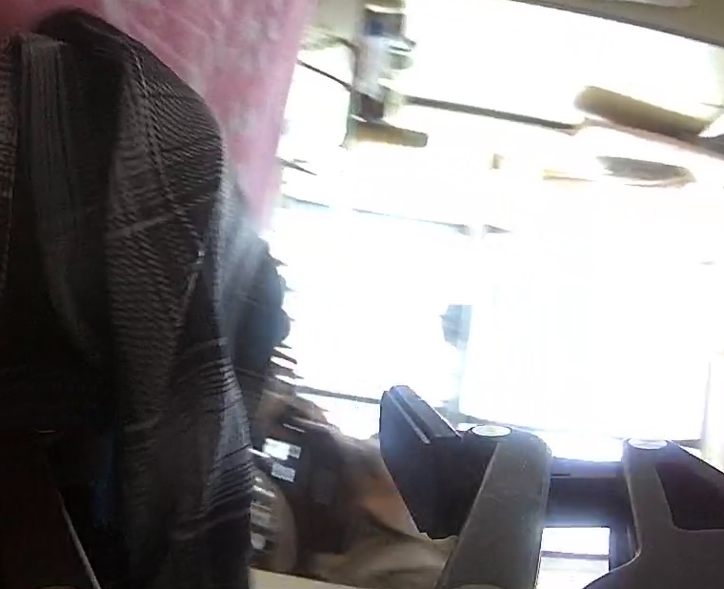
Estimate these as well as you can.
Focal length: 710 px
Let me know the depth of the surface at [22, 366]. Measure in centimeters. 10.8 cm
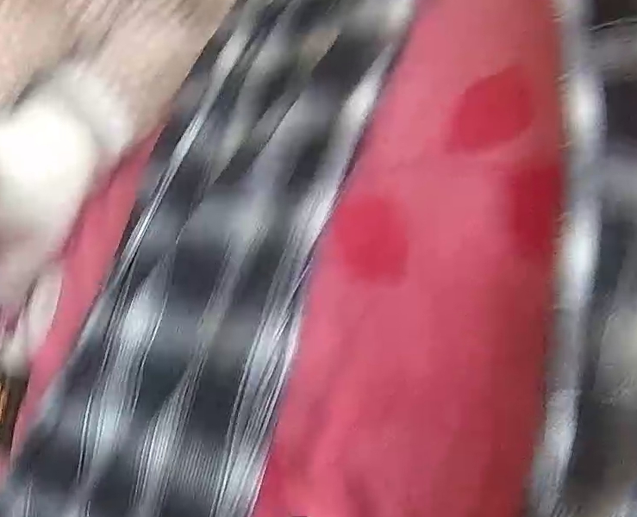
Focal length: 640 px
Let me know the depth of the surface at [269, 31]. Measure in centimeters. 40.9 cm
